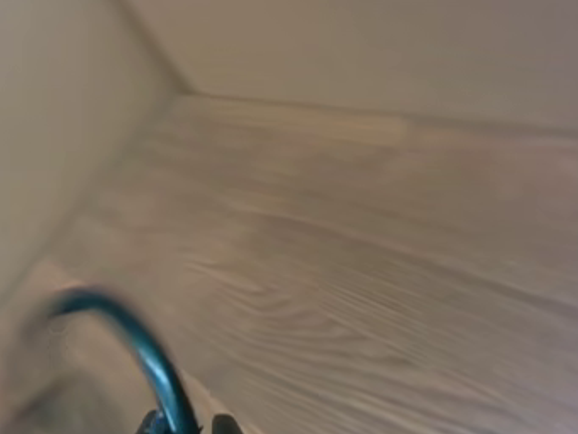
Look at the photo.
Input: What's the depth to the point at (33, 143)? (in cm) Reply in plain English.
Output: The depth of the point at (33, 143) is 85.2 cm.
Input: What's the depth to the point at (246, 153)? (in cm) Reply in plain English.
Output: The depth of the point at (246, 153) is 77.4 cm.
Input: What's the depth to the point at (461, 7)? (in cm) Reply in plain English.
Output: The depth of the point at (461, 7) is 50.1 cm.
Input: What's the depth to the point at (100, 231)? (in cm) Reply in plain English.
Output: The depth of the point at (100, 231) is 84.5 cm.
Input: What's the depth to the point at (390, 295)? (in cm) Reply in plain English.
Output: The depth of the point at (390, 295) is 51.7 cm.
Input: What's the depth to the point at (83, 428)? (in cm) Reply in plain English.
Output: The depth of the point at (83, 428) is 59.3 cm.
